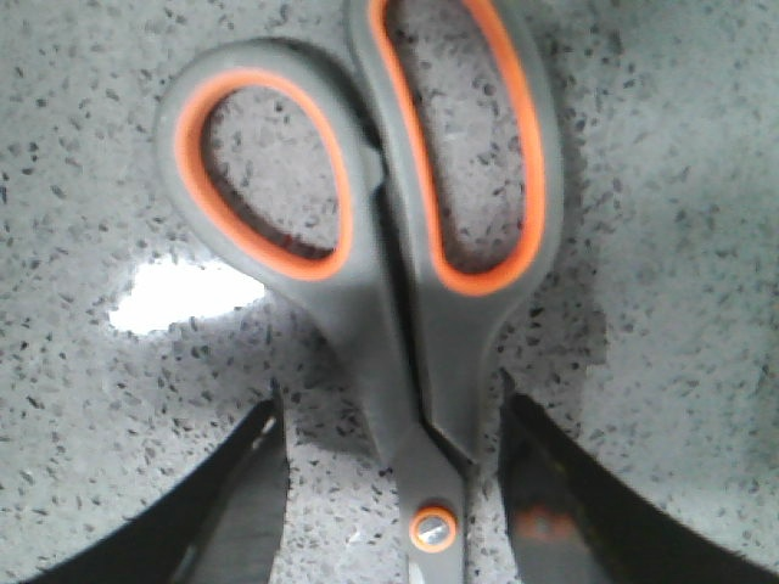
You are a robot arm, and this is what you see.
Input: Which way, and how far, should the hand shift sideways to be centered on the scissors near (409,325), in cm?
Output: 0.3 cm right or so.
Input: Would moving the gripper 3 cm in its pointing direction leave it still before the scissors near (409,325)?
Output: No
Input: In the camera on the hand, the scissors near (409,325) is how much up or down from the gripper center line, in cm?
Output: 1.9 cm up.
